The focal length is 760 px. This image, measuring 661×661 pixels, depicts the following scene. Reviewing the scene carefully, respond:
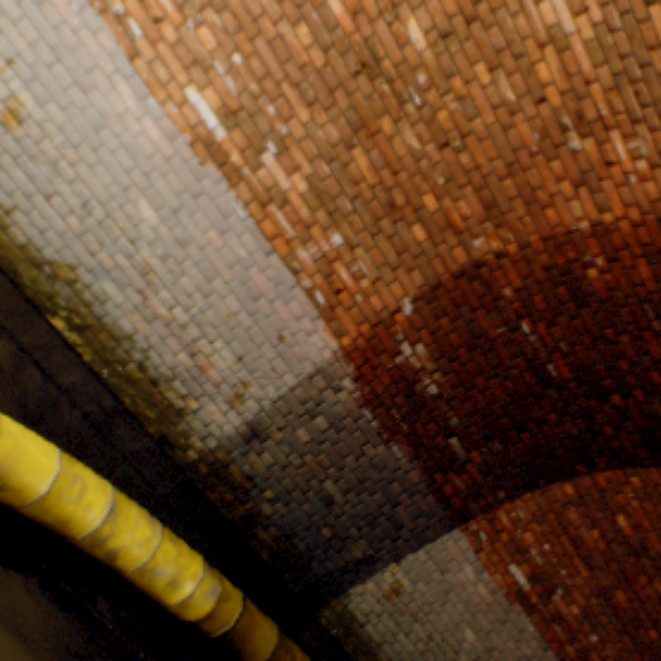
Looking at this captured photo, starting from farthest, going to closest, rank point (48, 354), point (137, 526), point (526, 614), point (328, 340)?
1. point (526, 614)
2. point (328, 340)
3. point (48, 354)
4. point (137, 526)

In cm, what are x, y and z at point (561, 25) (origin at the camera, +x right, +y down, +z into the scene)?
(137, -176, 465)

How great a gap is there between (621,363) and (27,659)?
183 inches

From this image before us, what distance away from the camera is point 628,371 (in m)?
5.97

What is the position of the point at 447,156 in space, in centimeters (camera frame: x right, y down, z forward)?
(84, -119, 552)

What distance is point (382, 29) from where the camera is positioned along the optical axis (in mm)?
5193

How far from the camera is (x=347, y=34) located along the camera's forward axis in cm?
526

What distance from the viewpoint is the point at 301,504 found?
6542 millimetres

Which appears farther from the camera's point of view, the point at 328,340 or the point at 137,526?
the point at 328,340

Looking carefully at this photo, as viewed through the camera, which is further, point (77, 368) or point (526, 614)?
point (526, 614)

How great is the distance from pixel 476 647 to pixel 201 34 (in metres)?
6.00

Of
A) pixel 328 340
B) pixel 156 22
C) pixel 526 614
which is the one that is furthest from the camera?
pixel 526 614

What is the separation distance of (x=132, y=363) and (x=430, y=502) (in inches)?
113

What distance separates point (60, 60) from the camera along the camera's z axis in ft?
17.2

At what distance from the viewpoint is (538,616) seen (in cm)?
735

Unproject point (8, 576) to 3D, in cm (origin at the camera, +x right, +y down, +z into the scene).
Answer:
(-192, 149, 451)

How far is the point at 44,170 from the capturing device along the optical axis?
5.43 metres

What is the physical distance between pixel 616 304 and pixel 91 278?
12.7 feet

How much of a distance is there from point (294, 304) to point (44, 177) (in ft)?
6.38

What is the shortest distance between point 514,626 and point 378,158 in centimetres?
479

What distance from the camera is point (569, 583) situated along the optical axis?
7238 mm

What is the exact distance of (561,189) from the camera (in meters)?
5.33

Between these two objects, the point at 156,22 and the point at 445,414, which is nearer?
the point at 156,22
